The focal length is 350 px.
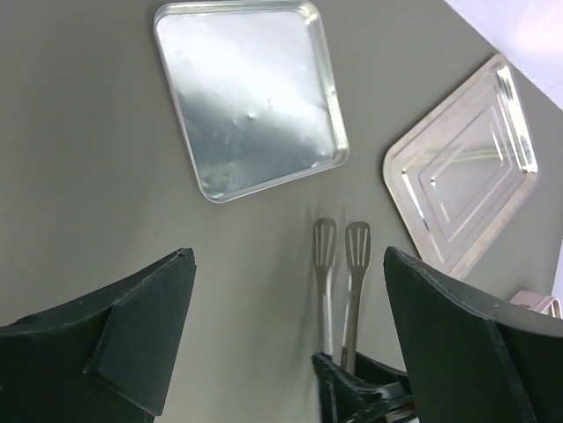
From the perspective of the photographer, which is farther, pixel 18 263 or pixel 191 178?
pixel 191 178

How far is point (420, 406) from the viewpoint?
106mm

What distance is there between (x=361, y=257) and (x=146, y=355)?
376 millimetres

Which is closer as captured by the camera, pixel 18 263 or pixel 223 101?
pixel 18 263

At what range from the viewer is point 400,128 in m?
0.467

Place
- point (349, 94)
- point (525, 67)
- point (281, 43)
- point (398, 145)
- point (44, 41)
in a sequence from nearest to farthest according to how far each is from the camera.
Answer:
point (44, 41), point (281, 43), point (349, 94), point (398, 145), point (525, 67)

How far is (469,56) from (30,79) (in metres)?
0.573

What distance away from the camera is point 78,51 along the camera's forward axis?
28.4 cm

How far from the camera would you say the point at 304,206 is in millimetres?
400

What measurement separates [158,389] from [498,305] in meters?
0.102

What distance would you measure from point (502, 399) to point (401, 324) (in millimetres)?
57

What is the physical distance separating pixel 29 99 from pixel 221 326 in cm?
26.3

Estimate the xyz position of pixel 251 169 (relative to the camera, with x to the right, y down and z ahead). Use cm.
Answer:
(-3.2, -4.4, 36.5)

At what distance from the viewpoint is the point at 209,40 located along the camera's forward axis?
33.5 centimetres

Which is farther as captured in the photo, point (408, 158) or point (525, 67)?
point (525, 67)

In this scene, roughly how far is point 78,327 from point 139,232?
262 mm

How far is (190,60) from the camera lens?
327mm

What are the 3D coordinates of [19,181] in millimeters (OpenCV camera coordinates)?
(-206, -24, 271)

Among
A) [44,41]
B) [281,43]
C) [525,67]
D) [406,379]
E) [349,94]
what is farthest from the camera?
[525,67]

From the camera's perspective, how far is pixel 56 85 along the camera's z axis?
278mm

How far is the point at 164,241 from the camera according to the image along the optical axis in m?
0.326

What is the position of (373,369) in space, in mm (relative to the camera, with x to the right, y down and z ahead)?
(100, 171, 369)

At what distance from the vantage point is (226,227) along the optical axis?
35.5cm
